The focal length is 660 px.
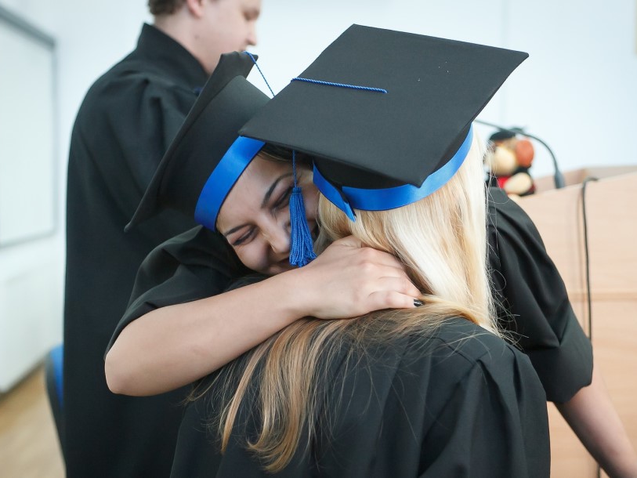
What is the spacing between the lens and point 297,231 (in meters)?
1.04

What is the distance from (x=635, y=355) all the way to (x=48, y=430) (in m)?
3.33

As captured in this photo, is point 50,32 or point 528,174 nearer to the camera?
point 528,174

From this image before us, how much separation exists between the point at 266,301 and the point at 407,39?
1.57 feet

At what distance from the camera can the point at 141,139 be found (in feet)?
5.09

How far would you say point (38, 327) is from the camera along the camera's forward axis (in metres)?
4.82

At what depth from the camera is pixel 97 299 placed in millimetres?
1650

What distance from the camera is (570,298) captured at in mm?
1425

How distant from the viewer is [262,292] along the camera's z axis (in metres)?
0.97

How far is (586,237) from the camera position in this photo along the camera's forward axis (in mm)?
1400

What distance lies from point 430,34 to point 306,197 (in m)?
4.48

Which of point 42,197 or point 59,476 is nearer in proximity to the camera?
point 59,476

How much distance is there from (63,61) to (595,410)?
4.99 metres

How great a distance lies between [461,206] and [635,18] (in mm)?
4973

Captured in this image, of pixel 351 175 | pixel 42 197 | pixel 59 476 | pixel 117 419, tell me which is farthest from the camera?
pixel 42 197

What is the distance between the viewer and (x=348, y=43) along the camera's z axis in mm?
1082

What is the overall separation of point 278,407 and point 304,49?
4.64 meters

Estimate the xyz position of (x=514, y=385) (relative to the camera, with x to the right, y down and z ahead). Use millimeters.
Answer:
(263, 197, 883)

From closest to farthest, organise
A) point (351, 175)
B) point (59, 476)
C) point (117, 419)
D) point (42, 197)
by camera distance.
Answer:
point (351, 175) → point (117, 419) → point (59, 476) → point (42, 197)

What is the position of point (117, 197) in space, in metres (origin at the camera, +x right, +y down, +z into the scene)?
(-0.49, -0.10, 1.63)

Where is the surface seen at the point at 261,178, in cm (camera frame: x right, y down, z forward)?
(-9, -10, 106)

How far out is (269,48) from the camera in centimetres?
520

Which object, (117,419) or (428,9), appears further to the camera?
(428,9)
